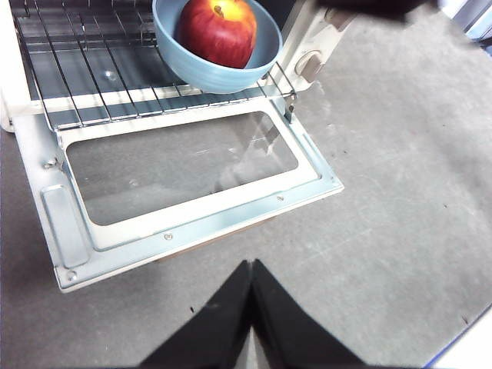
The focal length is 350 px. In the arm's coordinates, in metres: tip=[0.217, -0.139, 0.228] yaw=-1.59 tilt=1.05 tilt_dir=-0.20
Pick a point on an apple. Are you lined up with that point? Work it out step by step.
Apple: pixel (216, 28)
Going straight down, the gripper lands: below the picture
Error right in the picture ≈ -0.018 m
Error up in the picture ≈ 0.251 m
Picture right, in the arm's axes = (cos(yaw), sin(yaw)) = (cos(-1.59), sin(-1.59)) = (-0.019, -1.000)
Picture up, in the arm's axes = (-sin(yaw), cos(yaw)) = (1.000, -0.019)
Move = error right · picture right + error up · picture up = -0.018 · (-0.019, -1.000) + 0.251 · (1.000, -0.019) = (0.251, 0.013) m
New position = tip + move = (0.217, -0.139) + (0.251, 0.013) = (0.468, -0.126) m
Distance to move = √(0.251² + 0.013²) = 0.251 m
Lined up (within 0.02 m)? 0.251 ≥ 0.02, so no
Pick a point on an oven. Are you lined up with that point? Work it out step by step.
Oven: pixel (147, 165)
Going straight down, the gripper lands: below the picture
Error right in the picture ≈ -0.058 m
Error up in the picture ≈ 0.197 m
Picture right, in the arm's axes = (cos(yaw), sin(yaw)) = (cos(-1.59), sin(-1.59)) = (-0.019, -1.000)
Picture up, in the arm's axes = (-sin(yaw), cos(yaw)) = (1.000, -0.019)
Move = error right · picture right + error up · picture up = -0.058 · (-0.019, -1.000) + 0.197 · (1.000, -0.019) = (0.198, 0.054) m
New position = tip + move = (0.217, -0.139) + (0.198, 0.054) = (0.415, -0.085) m
Distance to move = √(0.198² + 0.054²) = 0.205 m
Lined up (within 0.02 m)? 0.205 ≥ 0.02, so no
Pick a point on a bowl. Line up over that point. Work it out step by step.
Bowl: pixel (214, 78)
Going straight down, the gripper lands: below the picture
Error right in the picture ≈ -0.012 m
Error up in the picture ≈ 0.214 m
Picture right, in the arm's axes = (cos(yaw), sin(yaw)) = (cos(-1.59), sin(-1.59)) = (-0.019, -1.000)
Picture up, in the arm's axes = (-sin(yaw), cos(yaw)) = (1.000, -0.019)
Move = error right · picture right + error up · picture up = -0.012 · (-0.019, -1.000) + 0.214 · (1.000, -0.019) = (0.214, 0.008) m
New position = tip + move = (0.217, -0.139) + (0.214, 0.008) = (0.431, -0.131) m
Distance to move = √(0.214² + 0.008²) = 0.214 m
Lined up to begin with (within 0.02 m)? 0.214 ≥ 0.02, so no
